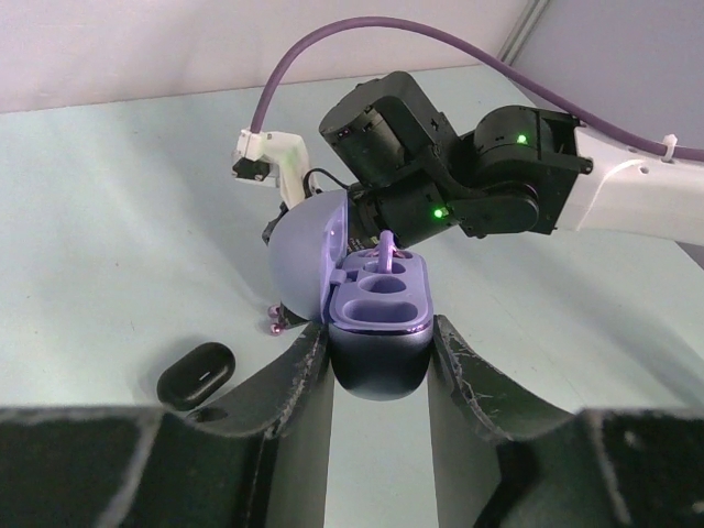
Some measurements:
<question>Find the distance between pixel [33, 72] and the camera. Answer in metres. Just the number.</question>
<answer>0.51</answer>
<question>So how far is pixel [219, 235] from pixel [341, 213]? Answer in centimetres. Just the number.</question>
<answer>38</answer>
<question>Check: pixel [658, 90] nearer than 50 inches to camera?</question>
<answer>Yes.</answer>
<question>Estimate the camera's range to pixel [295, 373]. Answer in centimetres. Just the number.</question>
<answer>9</answer>
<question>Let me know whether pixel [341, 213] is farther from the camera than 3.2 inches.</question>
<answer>Yes.</answer>
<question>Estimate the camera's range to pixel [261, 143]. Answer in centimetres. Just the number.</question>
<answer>35</answer>
